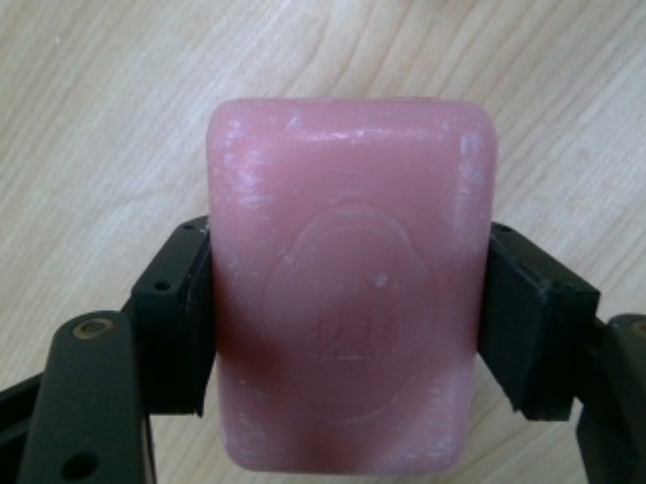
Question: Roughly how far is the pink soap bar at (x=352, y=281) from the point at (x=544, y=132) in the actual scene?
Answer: 9.4 cm.

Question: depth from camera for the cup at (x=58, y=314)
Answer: Not in frame.

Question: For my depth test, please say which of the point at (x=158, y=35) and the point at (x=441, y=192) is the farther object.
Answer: The point at (x=158, y=35).

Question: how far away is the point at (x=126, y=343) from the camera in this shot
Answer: 6.2 cm.

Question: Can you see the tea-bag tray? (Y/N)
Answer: N.

